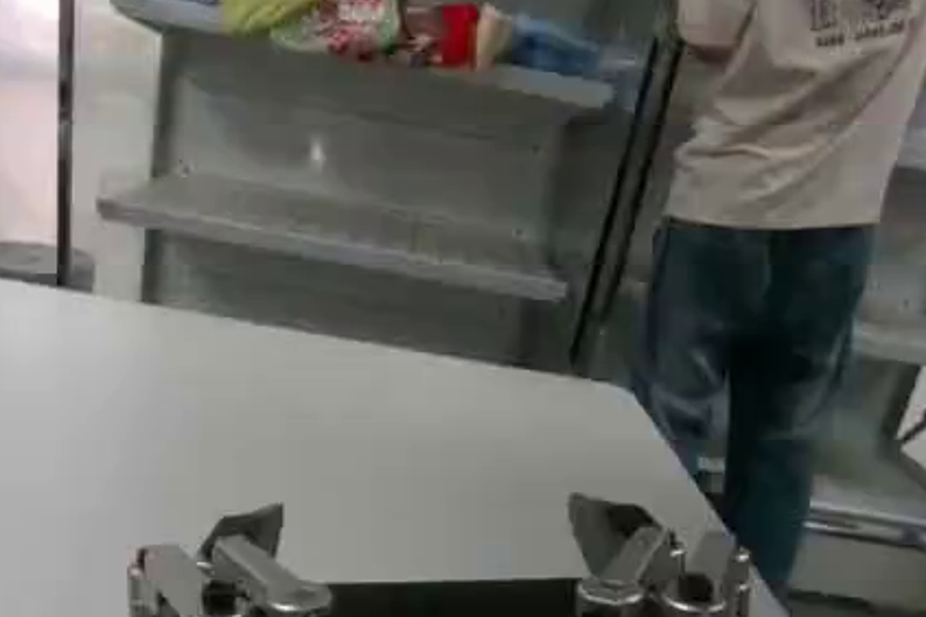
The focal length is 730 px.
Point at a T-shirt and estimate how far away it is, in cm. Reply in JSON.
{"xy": [824, 16], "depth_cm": 100.6}
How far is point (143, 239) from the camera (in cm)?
172.0
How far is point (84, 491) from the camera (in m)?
0.400
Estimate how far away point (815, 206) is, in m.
1.099
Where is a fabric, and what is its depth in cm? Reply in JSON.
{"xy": [754, 289], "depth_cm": 114.9}
